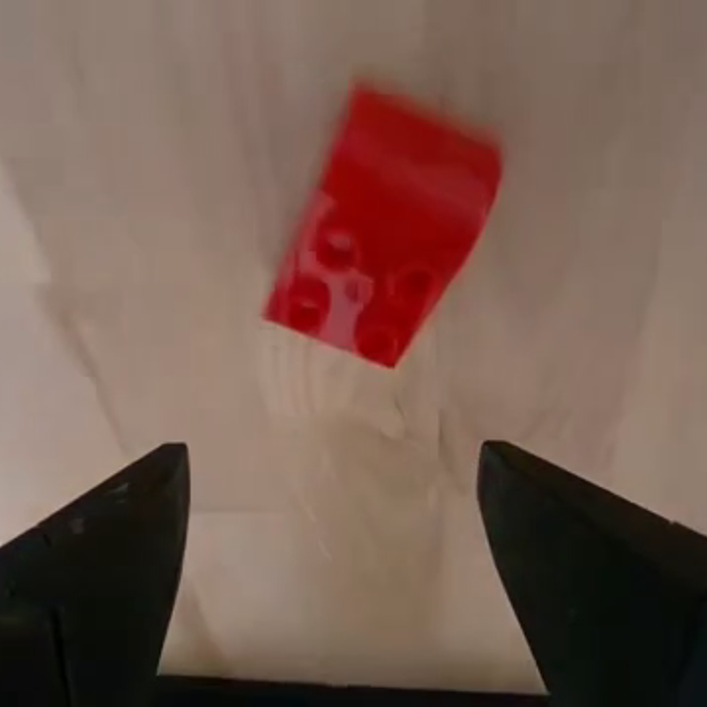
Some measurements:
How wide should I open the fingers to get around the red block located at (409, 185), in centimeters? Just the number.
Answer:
3
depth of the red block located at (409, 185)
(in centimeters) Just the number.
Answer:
12
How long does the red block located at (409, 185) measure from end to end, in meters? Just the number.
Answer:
0.05
